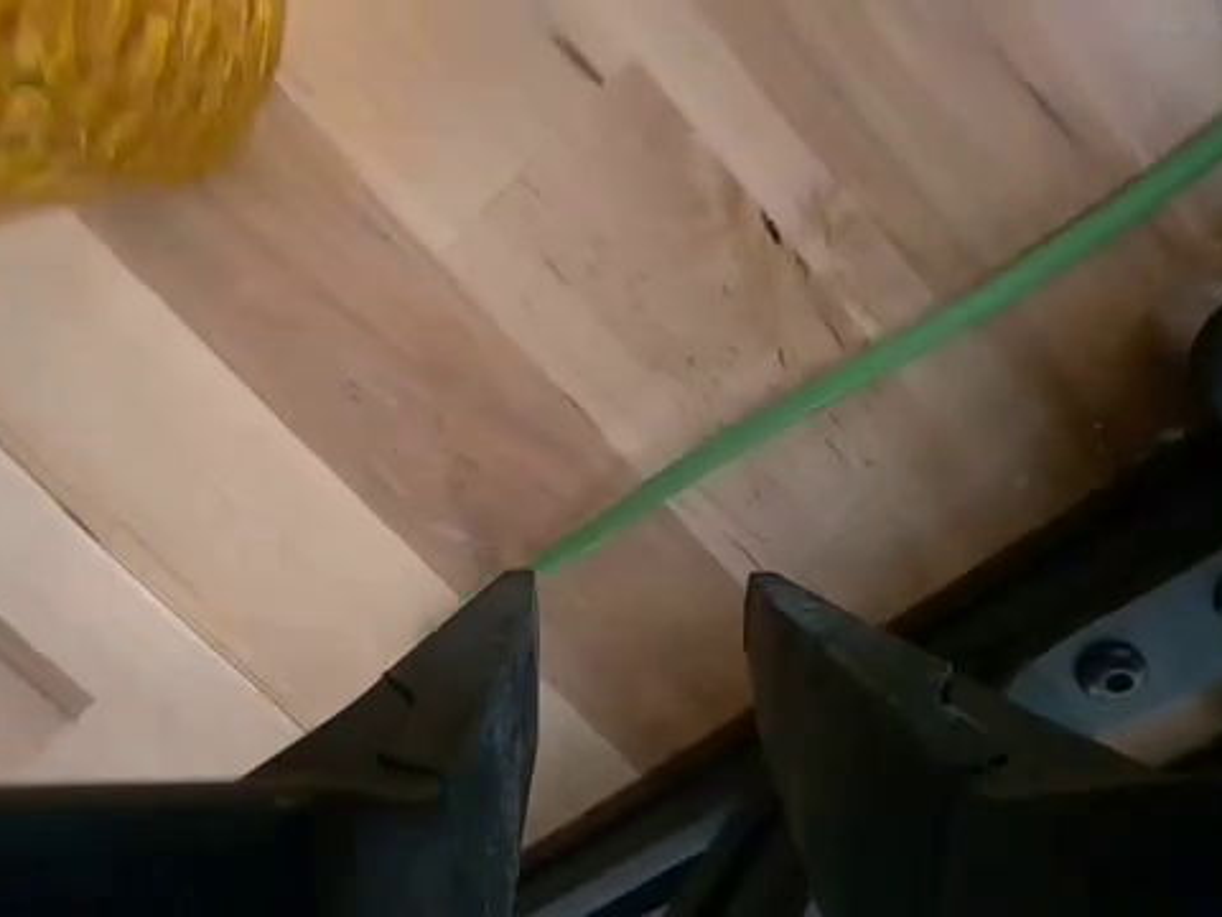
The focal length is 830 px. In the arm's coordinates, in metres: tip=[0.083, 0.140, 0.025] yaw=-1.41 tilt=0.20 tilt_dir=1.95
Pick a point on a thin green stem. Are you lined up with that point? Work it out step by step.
Thin green stem: at (943, 322)
Spot straight below the gripper: (683, 480)
Error right in the image ~ 0.038 m
Error up in the image ~ 0.030 m
Image right, in the arm's axes = (cos(yaw), sin(yaw)) = (cos(-1.41), sin(-1.41)) = (0.160, -0.987)
Image up, in the arm's axes = (-sin(yaw), cos(yaw)) = (0.987, 0.160)
Move = error right * image right + error up * image up = 0.038 * (0.160, -0.987) + 0.030 * (0.987, 0.160) = (0.036, -0.033) m
New position = tip + move = (0.083, 0.140) + (0.036, -0.033) = (0.119, 0.107) m
Length of the move = sqrt(0.036**2 + (-0.033)**2) = 0.049 m
Lined up (within 0.02 m)? 0.049 >= 0.02, so no
